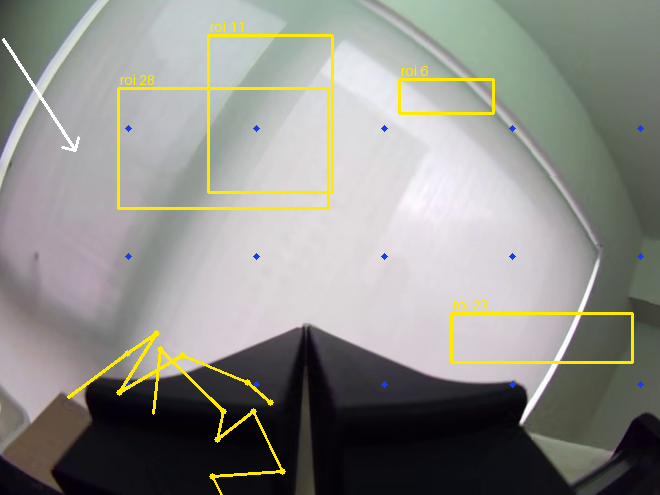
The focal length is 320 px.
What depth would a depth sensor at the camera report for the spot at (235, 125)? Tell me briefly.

Roughly 60.5 centimetres from the viewpoint.

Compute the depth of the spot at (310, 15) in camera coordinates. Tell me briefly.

61.1 centimetres.

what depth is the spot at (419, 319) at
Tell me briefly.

Looks like 76.4 centimetres.

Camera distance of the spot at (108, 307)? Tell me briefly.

Maybe 57.2 centimetres.

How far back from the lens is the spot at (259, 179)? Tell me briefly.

Approximately 63.2 centimetres.

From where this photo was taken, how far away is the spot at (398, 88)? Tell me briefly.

Roughly 68.4 centimetres from the viewpoint.

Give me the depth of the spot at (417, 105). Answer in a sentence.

The camera is 70.0 centimetres from the spot at (417, 105).

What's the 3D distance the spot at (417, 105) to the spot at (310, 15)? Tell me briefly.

About 34.2 centimetres, straight-line.

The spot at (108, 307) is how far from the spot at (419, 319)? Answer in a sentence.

They're about 74.6 centimetres apart.

